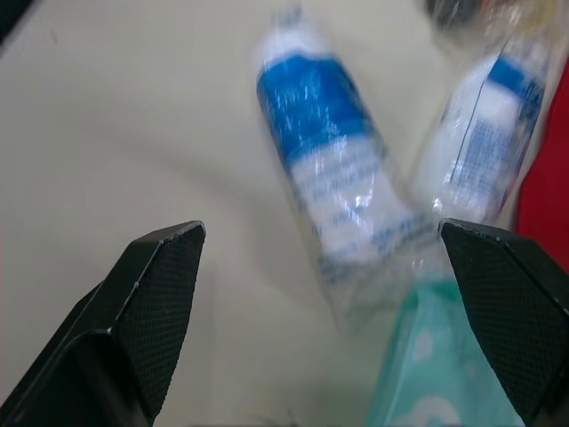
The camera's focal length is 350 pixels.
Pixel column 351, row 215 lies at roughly 122 mm from the camera.
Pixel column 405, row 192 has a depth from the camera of 127 mm.
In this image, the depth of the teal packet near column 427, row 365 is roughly 110 mm.
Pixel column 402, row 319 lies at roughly 116 mm from the camera.
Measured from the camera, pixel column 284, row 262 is 120 mm away.
